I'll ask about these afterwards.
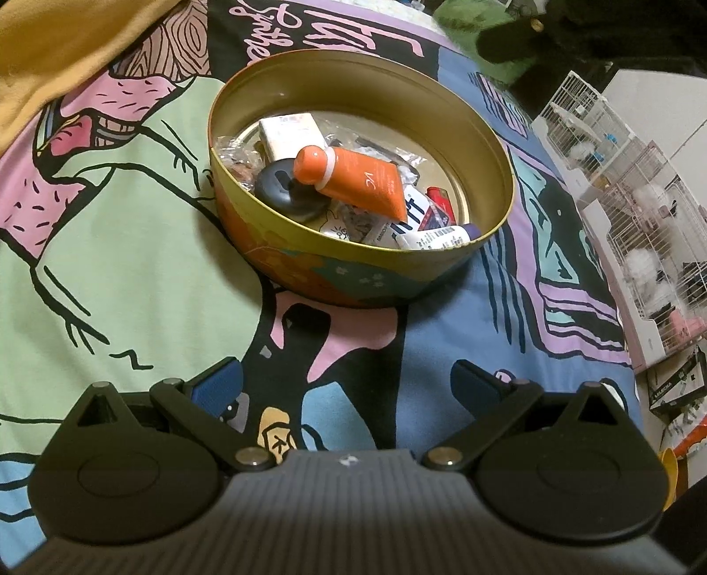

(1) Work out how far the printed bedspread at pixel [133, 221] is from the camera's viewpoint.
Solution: 22.1 centimeters
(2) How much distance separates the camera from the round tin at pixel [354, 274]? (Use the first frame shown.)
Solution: 21.4 centimeters
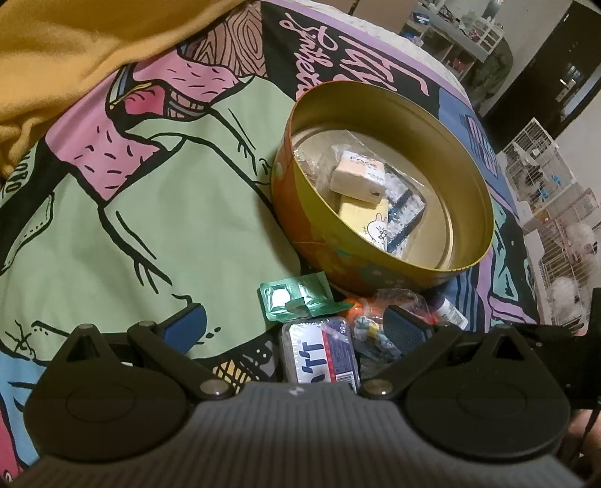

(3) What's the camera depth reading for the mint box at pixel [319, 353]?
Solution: 20.3 centimeters
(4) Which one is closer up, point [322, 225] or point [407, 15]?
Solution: Point [322, 225]
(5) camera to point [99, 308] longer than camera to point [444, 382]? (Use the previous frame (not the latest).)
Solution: No
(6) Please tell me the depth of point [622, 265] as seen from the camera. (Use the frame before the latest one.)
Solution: 108.9 centimeters
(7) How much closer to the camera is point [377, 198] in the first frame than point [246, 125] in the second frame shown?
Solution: 8.6 centimeters
